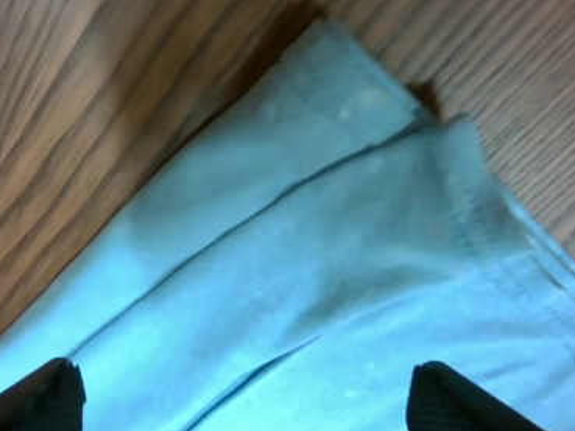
If we only count the gripper's forward direction, how far is the cloth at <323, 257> from the fingertips (inches)?
Answer:
3.2 inches
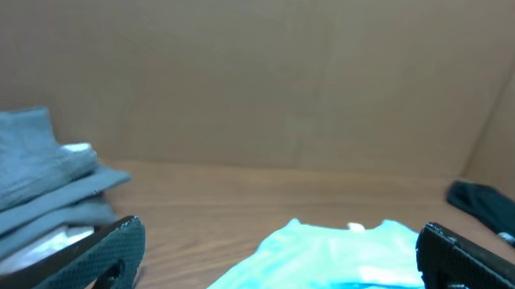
If we only count the gripper's forward direction, how far is the grey garment at <91, 212> from the fingertips (inches)?
Answer:
7.9 inches
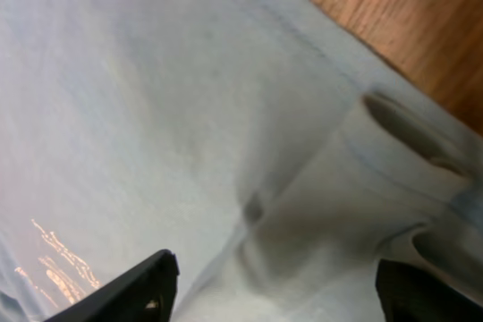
If we only count the gripper's forward direction, how far is the cloth at <174, 103> from the fingertips (inches)?
Answer:
1.9 inches
